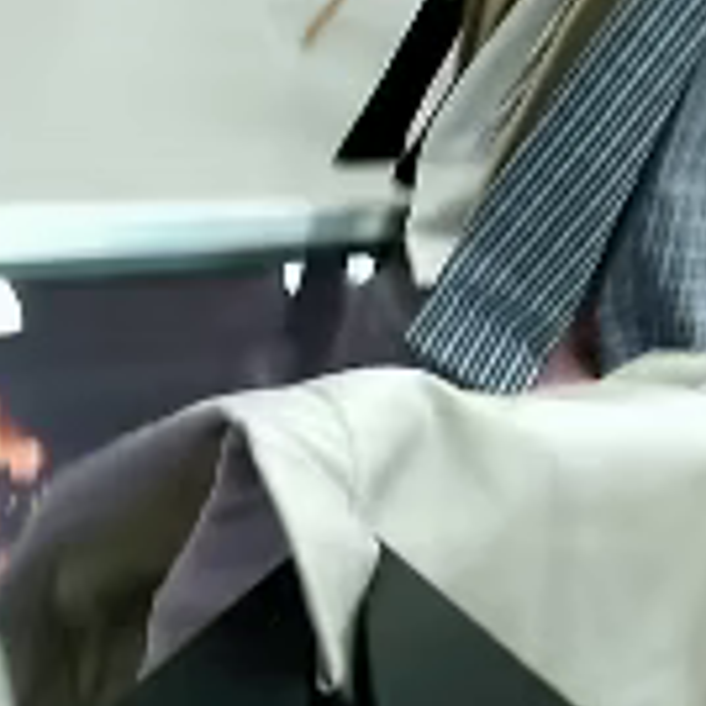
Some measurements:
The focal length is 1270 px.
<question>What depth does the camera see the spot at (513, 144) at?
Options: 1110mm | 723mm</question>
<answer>1110mm</answer>
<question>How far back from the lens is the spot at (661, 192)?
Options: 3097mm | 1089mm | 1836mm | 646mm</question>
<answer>1089mm</answer>
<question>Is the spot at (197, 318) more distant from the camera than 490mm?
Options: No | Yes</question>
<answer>Yes</answer>
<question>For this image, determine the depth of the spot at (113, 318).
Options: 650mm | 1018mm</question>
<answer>1018mm</answer>
